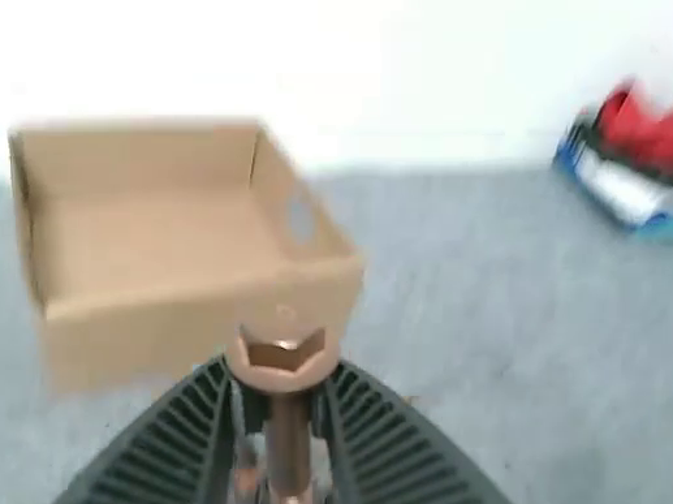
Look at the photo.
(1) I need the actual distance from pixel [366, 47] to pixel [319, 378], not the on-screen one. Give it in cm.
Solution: Straight line: 47.3 centimeters.
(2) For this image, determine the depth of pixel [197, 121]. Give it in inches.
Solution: Maybe 18.7 inches.
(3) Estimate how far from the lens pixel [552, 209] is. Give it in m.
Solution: The camera is 0.643 meters from pixel [552, 209].
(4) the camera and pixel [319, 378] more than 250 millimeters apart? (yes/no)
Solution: No.
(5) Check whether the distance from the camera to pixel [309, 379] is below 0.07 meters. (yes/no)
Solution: No.
